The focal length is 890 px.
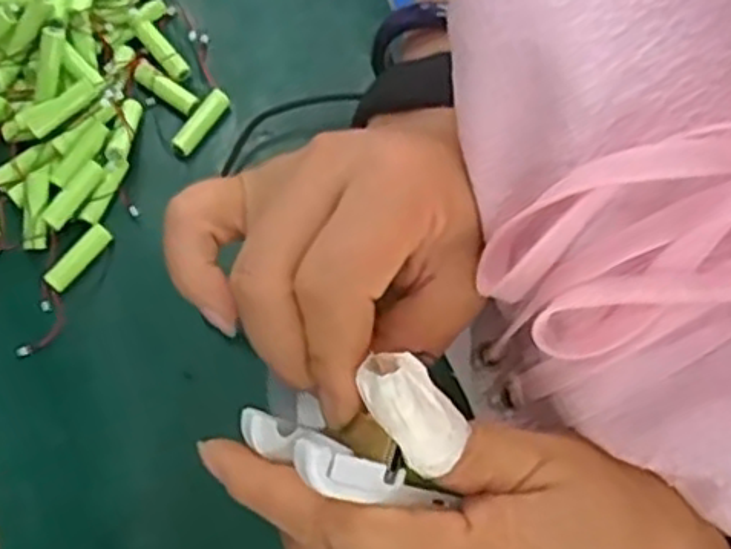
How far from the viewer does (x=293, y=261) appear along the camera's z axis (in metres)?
0.239

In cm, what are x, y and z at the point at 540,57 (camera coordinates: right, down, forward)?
(4.5, -5.6, 23.3)

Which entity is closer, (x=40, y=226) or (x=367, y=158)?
(x=367, y=158)

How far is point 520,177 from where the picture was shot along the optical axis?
0.825 feet

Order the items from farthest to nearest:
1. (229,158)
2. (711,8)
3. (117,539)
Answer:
(229,158), (117,539), (711,8)

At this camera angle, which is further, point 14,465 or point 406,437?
point 14,465

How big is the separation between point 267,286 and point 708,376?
0.118 meters

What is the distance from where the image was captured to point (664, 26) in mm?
227

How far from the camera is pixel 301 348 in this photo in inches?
9.68

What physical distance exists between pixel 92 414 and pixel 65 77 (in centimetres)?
22.1

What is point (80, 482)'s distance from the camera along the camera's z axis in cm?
52.5

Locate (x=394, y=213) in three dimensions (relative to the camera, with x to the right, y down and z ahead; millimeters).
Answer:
(8, -16, 238)

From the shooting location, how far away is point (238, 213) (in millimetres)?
268

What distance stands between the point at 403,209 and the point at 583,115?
0.052m

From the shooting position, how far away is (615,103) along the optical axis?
9.07 inches

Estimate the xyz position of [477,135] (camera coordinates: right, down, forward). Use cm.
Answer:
(3.2, -3.9, 25.4)

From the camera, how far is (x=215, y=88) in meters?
0.594

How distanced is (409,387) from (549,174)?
0.070m

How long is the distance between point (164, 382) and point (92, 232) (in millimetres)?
107

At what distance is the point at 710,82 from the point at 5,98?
477 mm

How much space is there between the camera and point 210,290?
0.262 m

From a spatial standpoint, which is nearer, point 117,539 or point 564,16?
point 564,16

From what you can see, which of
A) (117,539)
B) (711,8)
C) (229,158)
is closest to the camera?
(711,8)
